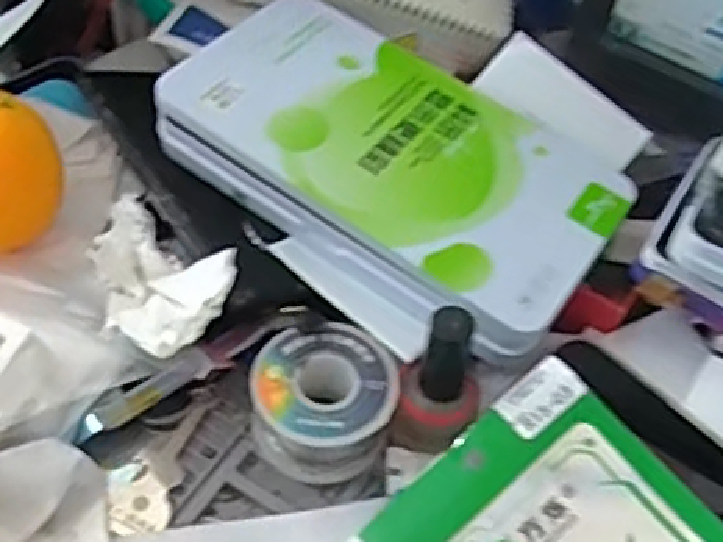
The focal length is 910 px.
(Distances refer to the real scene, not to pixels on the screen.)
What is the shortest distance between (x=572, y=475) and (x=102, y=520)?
17.1 cm

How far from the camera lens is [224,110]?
0.38m

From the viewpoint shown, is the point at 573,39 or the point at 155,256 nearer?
the point at 155,256

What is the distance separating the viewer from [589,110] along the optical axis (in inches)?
16.66

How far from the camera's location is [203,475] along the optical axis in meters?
0.36

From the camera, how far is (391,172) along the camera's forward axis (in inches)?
14.82

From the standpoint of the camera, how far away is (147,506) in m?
0.34

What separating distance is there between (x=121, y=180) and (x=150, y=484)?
0.485 feet

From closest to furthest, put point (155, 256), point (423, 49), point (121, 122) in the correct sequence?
point (155, 256) < point (121, 122) < point (423, 49)

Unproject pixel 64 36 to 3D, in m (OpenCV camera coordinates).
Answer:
(-0.154, -0.121, 0.474)

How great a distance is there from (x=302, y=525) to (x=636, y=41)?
0.889ft

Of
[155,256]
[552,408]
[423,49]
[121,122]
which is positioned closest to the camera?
[552,408]

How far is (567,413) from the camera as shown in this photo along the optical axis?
333 millimetres

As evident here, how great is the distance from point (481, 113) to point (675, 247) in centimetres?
10.8

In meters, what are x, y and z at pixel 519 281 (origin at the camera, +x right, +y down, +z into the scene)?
(0.061, 0.004, 0.352)

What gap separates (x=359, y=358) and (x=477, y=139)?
113mm

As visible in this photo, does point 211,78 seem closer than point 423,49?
Yes

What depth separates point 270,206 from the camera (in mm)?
387

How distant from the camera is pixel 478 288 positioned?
0.35 m

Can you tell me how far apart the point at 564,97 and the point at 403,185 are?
105 millimetres

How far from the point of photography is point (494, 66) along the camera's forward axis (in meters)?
0.43

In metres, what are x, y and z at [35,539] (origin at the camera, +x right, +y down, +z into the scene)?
(-0.115, 0.095, 0.325)
